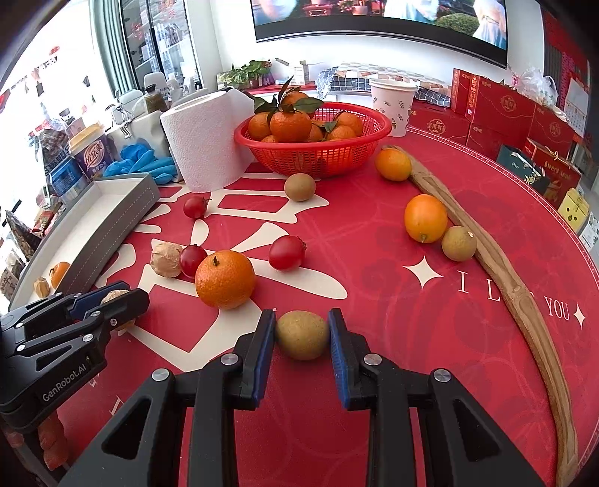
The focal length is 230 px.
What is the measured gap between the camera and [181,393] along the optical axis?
6.0 centimetres

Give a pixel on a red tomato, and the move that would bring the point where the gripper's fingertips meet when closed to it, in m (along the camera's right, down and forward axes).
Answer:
(193,260), offset (-0.074, -0.033, 0.015)

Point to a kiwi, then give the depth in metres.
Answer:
(459, 244), 0.130 metres

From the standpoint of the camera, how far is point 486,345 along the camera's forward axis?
101 mm

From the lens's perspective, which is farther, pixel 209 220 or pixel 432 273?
pixel 209 220

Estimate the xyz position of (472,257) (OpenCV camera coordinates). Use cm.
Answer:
(13.3, 0.1, 14.4)

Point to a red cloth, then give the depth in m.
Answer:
[412,337], 0.115 m

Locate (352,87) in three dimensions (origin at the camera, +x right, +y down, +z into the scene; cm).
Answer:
(30.8, -102.3, 110.7)

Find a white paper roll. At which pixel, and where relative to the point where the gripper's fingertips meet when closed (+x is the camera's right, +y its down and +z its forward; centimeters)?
(206, 139), offset (-9.4, -15.0, 6.1)

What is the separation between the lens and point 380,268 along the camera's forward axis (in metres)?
0.148

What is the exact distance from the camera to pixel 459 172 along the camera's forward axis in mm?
222

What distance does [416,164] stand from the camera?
0.714ft

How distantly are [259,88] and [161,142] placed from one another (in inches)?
65.23

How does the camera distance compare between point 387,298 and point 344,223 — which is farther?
point 344,223

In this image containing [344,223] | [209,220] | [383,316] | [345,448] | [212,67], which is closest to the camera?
[345,448]

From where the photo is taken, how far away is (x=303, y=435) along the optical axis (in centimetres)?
8.9

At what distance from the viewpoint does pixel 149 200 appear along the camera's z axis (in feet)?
0.711

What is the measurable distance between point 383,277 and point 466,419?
10.6cm

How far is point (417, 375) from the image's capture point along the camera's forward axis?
70mm

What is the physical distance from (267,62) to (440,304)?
1.983 m

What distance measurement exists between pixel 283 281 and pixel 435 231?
0.357 feet
